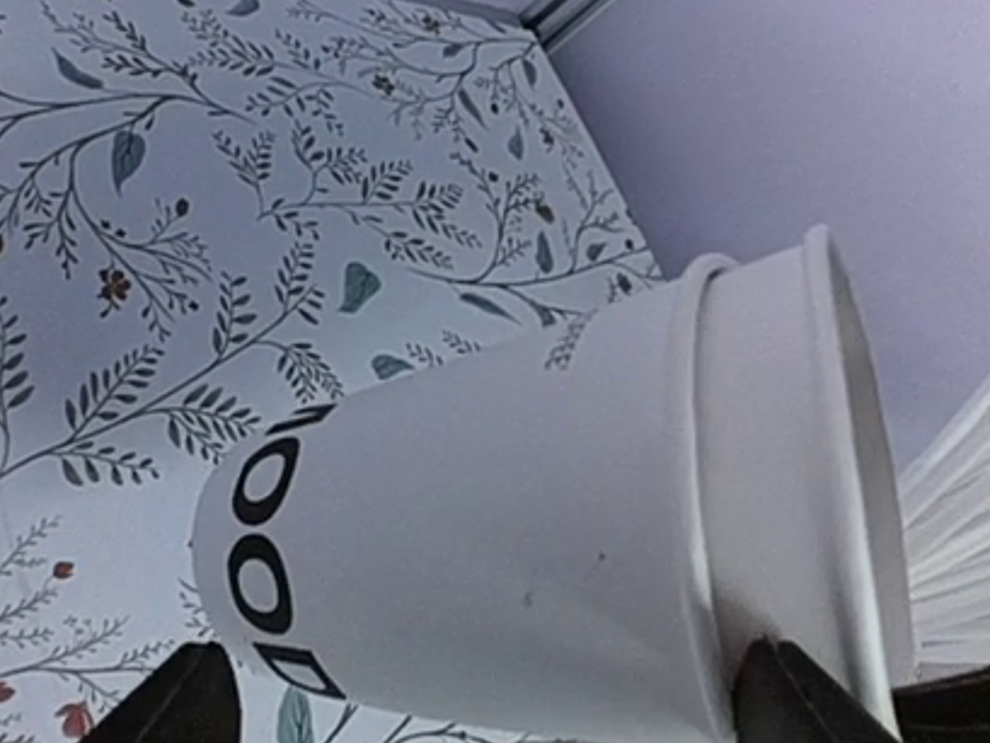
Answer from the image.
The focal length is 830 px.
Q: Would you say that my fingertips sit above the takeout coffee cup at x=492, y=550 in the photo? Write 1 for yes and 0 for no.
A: 0
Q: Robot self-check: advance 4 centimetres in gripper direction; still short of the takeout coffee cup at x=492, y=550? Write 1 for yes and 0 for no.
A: 0
